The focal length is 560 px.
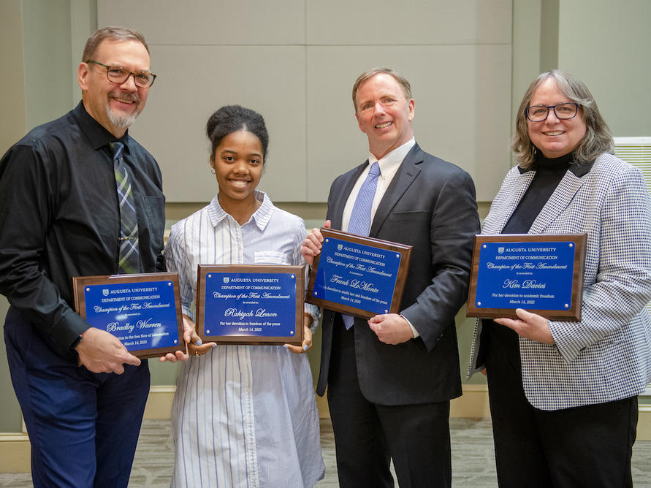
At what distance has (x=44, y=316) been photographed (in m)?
1.64

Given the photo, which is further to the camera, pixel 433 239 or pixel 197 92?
pixel 197 92

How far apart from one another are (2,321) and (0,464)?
896 mm

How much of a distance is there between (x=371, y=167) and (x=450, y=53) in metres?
2.34

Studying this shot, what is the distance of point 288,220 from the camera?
208 centimetres

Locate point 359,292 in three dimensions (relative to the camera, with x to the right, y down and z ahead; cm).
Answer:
(11, 16, 187)

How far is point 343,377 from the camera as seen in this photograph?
6.71 ft

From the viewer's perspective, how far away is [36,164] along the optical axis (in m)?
1.70

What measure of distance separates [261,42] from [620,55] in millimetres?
2418

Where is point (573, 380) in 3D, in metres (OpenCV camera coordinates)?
(0.75, 0.41, 1.70)

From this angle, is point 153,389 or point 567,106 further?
point 153,389

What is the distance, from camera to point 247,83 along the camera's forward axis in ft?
13.5

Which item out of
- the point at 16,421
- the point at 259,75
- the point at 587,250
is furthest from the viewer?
the point at 259,75

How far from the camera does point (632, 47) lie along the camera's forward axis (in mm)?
3563

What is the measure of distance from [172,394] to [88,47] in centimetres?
293

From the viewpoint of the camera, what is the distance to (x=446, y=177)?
6.38 ft

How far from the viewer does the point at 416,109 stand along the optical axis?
4.08m

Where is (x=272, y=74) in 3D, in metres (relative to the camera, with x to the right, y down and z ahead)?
(-0.38, -1.23, 4.09)

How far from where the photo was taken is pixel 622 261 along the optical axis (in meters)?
1.65

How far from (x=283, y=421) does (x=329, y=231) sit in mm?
665

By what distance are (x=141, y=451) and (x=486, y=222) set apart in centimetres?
276

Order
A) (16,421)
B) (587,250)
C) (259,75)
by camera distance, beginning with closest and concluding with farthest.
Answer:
(587,250), (16,421), (259,75)
